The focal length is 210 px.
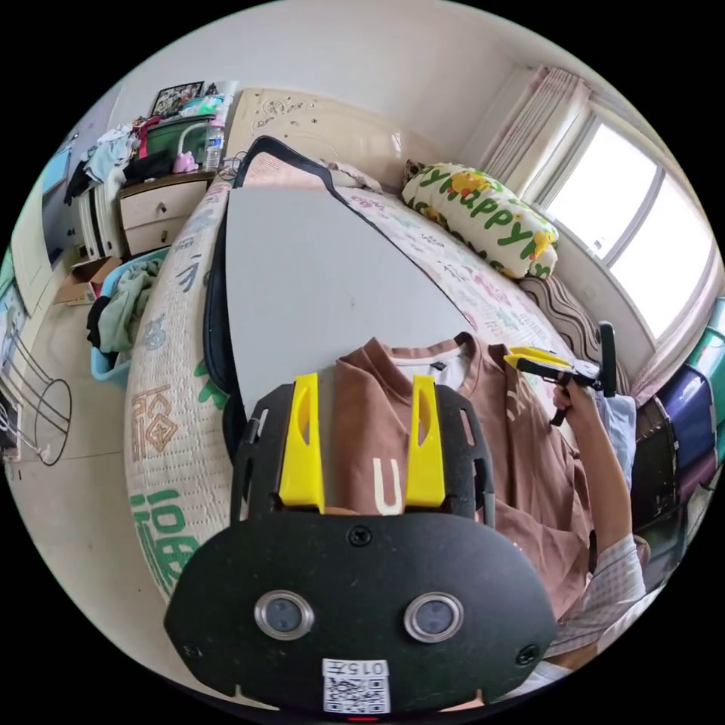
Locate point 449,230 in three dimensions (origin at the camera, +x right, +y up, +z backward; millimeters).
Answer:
(556, 904, -1142)

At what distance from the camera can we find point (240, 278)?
11.22 inches

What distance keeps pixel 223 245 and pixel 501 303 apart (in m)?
0.863

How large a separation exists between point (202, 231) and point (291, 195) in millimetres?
449

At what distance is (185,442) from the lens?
15.9 centimetres

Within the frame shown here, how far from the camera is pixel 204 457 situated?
0.522 feet

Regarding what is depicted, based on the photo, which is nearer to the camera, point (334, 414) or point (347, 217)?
point (334, 414)

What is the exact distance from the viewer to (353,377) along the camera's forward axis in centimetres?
22.3

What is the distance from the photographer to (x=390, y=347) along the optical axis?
30.6 cm

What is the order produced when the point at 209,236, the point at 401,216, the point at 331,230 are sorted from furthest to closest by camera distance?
the point at 401,216
the point at 331,230
the point at 209,236

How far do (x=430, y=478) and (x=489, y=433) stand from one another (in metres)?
0.266

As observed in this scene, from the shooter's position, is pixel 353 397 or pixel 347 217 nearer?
pixel 353 397

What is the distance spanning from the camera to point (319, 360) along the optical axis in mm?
249

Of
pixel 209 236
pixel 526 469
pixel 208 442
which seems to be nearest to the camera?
pixel 208 442

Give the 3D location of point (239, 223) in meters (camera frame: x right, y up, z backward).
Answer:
(-0.305, 0.356, -0.391)

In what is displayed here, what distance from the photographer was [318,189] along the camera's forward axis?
80.3cm

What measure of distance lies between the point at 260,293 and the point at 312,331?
106 mm

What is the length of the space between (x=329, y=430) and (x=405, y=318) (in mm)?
247

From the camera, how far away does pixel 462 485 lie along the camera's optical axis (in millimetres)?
62

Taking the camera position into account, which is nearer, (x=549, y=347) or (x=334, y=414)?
(x=334, y=414)

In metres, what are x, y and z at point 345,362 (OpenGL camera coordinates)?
(-0.022, 0.008, -0.243)

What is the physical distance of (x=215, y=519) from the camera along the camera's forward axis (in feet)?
0.431

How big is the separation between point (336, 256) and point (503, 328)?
0.496 meters
